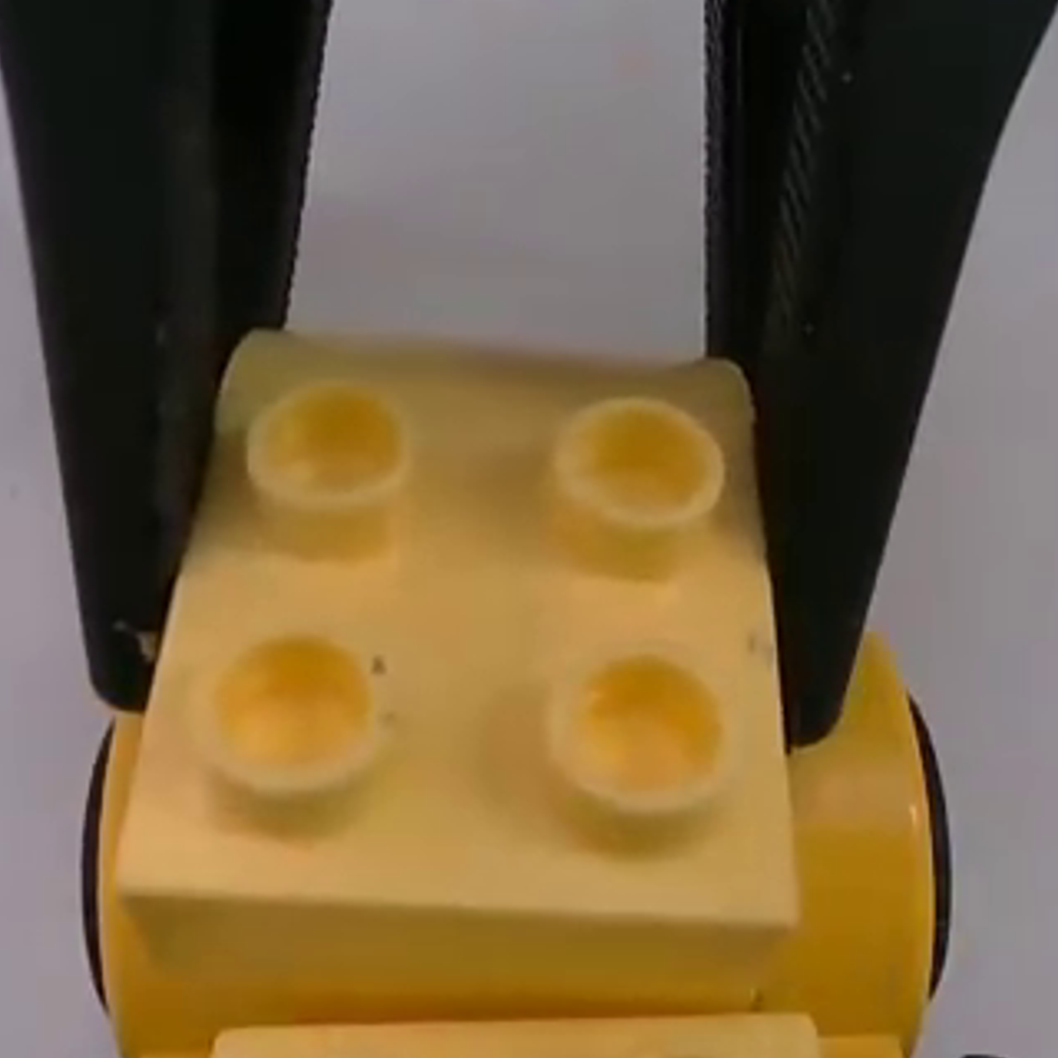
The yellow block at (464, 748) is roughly 33 millimeters across.
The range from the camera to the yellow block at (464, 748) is 67 millimeters.
